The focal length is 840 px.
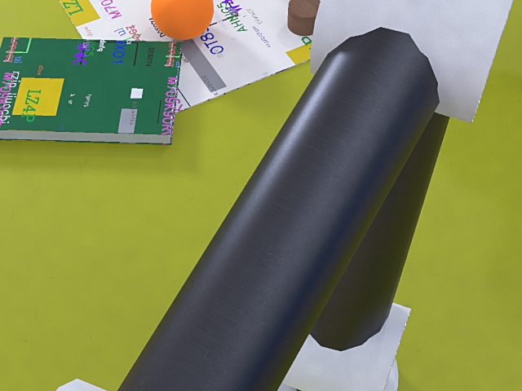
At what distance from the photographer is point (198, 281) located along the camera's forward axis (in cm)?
45.5

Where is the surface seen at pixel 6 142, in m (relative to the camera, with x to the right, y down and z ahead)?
(-0.299, -0.063, 0.985)

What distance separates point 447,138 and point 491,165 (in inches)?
2.40

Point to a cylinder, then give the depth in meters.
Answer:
(302, 16), 1.069 meters

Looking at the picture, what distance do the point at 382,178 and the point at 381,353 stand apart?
9.64 inches

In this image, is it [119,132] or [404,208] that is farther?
[119,132]

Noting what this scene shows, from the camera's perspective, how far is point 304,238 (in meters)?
0.455

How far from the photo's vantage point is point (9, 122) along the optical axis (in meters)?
0.975

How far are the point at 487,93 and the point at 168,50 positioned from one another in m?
0.401

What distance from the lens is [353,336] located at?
0.677 metres

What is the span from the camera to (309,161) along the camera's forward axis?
468 mm

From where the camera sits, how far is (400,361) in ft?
2.712

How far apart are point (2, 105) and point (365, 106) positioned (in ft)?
2.074

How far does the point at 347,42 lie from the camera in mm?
503

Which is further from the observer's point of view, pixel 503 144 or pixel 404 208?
pixel 503 144

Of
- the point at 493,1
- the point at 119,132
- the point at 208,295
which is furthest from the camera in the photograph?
the point at 119,132

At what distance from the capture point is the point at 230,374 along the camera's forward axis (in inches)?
16.99

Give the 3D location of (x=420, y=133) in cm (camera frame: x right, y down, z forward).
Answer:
(9.6, -3.7, 50.6)
